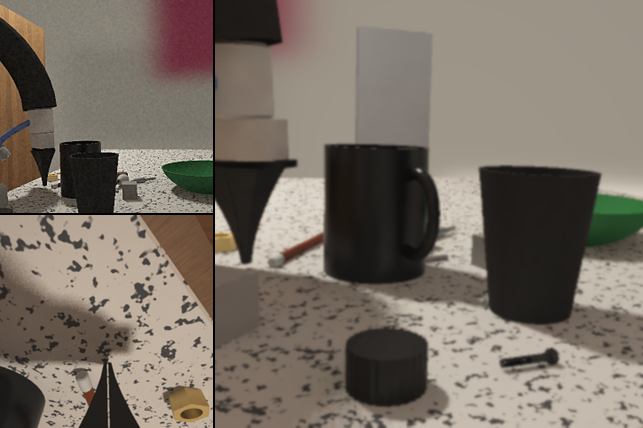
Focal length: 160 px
| the nut seen at <188, 401> z distance from camera | 11.8 centimeters |
| farther from lens, the spot at pixel <75, 396> or the spot at pixel <29, 304> | The spot at pixel <75, 396> |
| the pencil seen at <85, 385> camera depth | 11.4 centimeters |
